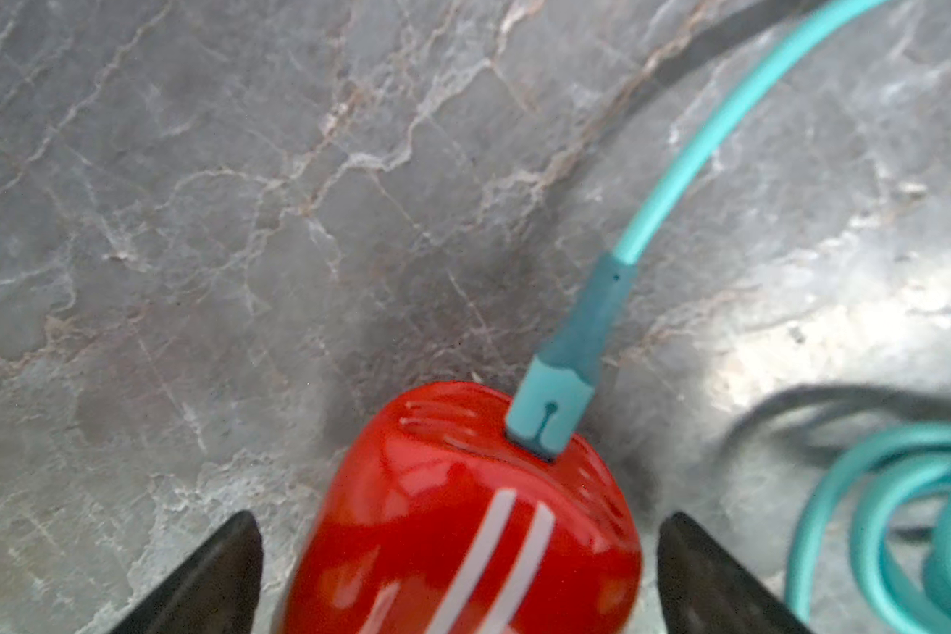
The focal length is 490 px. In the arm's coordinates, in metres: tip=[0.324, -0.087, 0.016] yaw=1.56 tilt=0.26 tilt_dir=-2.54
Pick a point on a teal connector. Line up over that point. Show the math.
Teal connector: at (562, 393)
Going straight down, the gripper lands at: (462, 529)
Gap right in the picture ≈ 0.018 m
Gap up in the picture ≈ 0.033 m
Picture right, in the arm's axes = (cos(yaw), sin(yaw)) = (cos(1.56), sin(1.56)) = (0.011, 1.000)
Picture up, in the arm's axes = (-sin(yaw), cos(yaw)) = (-1.000, 0.011)
Move = gap right × picture right + gap up × picture up = 0.018 × (0.011, 1.000) + 0.033 × (-1.000, 0.011) = (-0.033, 0.018) m
Goal = tip + move = (0.324, -0.087) + (-0.033, 0.018) = (0.291, -0.069) m
Length of the move = √((-0.033)² + 0.018²) = 0.038 m
Lined up already (within 0.02 m)? 0.038 ≥ 0.02, so no
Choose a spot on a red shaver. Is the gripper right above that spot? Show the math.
Red shaver: at (433, 491)
Going straight down, the gripper lands at: (462, 529)
Gap right in the picture ≈ -0.002 m
Gap up in the picture ≈ 0.022 m
Picture right, in the arm's axes = (cos(yaw), sin(yaw)) = (cos(1.56), sin(1.56)) = (0.011, 1.000)
Picture up, in the arm's axes = (-sin(yaw), cos(yaw)) = (-1.000, 0.011)
Move = gap right × picture right + gap up × picture up = -0.002 × (0.011, 1.000) + 0.022 × (-1.000, 0.011) = (-0.022, -0.002) m
Goal = tip + move = (0.324, -0.087) + (-0.022, -0.002) = (0.302, -0.089) m
Length of the move = √((-0.022)² + (-0.002)²) = 0.022 m
Lined up (within 0.02 m)? 0.022 ≥ 0.02, so no
